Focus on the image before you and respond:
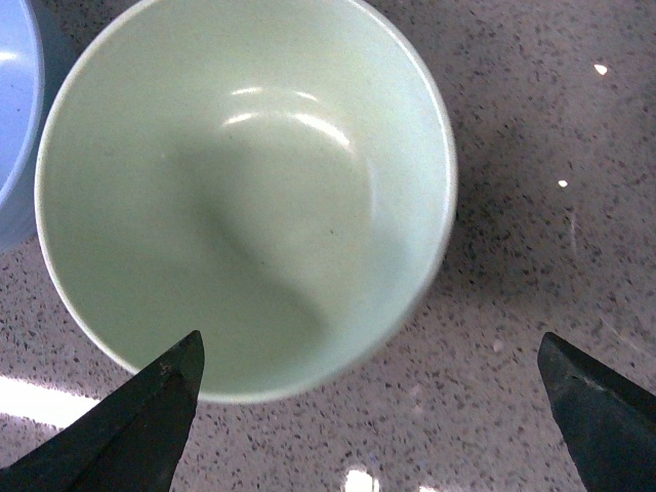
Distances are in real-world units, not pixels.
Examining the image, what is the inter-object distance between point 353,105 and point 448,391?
122 millimetres

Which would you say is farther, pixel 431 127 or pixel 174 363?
pixel 431 127

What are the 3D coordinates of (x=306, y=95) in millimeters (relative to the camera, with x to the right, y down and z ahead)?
(-9, -63, 166)

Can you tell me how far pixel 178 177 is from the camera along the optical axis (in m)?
0.177

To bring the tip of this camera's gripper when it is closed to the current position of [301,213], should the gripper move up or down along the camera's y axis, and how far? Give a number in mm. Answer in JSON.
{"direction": "up", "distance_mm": 39}

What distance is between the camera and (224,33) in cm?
14.3

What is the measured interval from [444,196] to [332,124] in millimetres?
75

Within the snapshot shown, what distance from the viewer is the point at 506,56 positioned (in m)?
0.171

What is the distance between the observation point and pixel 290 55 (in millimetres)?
152

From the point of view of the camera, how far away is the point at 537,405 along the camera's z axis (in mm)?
164

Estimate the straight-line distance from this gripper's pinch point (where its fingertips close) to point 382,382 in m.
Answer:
0.080

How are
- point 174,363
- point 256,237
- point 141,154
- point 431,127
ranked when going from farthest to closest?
point 256,237 > point 141,154 > point 431,127 > point 174,363

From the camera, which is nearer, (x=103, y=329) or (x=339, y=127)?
(x=103, y=329)

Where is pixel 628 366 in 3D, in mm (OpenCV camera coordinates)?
(119, 46, 160)

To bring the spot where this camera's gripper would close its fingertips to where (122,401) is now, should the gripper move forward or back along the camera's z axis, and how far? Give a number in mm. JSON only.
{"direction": "back", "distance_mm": 28}

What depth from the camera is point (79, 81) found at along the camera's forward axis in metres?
0.131

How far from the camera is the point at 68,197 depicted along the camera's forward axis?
13.8 centimetres

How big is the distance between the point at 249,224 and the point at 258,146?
0.115 ft

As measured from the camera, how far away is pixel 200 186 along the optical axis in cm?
18.5

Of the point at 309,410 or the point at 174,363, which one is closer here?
the point at 174,363

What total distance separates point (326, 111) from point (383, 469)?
0.498ft

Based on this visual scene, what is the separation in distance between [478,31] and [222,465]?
220mm

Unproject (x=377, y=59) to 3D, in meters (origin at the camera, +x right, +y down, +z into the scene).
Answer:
(0.015, -0.060, 0.128)

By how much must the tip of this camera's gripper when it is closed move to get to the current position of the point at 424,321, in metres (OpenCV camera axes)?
(0.032, 0.007, 0.070)

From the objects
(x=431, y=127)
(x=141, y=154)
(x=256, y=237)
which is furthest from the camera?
(x=256, y=237)

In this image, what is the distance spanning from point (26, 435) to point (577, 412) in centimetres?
23.2

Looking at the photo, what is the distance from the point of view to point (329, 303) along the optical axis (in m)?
0.173
